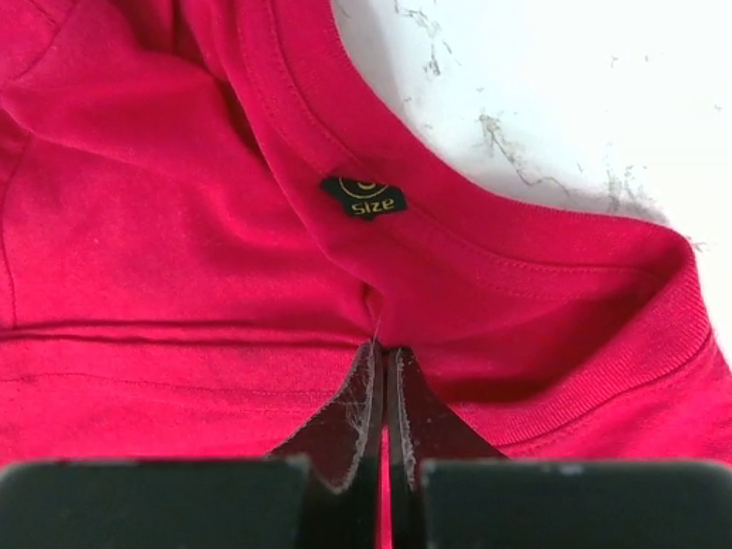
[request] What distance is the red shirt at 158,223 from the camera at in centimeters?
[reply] Around 16.1 cm.
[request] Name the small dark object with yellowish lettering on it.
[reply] A clothing size label
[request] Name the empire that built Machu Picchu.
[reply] Machu Picchu was built by the Inca Empire.
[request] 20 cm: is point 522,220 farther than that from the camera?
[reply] Nope.
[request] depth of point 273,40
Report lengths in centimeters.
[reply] Around 13.4 cm.
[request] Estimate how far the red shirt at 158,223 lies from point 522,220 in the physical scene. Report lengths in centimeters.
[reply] Around 10.1 cm.
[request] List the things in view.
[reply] A red garment with a small black size label, a white surface with grey marks, and the dark jaws of a gripper.
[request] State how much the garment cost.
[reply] Can't tell from the photo
